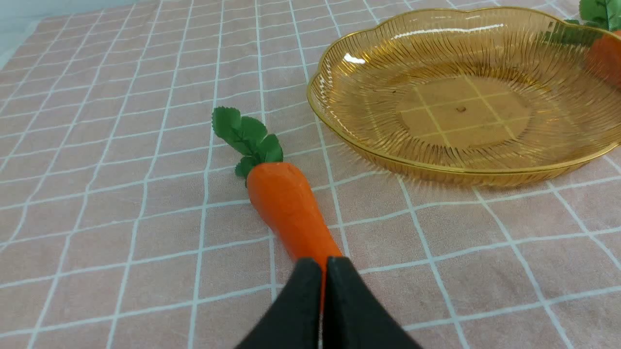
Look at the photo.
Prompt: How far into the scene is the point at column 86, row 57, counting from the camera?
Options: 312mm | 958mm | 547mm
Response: 547mm

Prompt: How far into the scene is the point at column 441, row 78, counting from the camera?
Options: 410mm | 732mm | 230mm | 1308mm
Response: 410mm

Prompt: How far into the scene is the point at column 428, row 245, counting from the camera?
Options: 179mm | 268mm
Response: 268mm

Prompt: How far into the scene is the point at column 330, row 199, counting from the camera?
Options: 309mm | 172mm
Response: 309mm

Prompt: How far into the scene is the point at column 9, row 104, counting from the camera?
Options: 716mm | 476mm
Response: 476mm

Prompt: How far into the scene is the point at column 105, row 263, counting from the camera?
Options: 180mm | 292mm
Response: 292mm

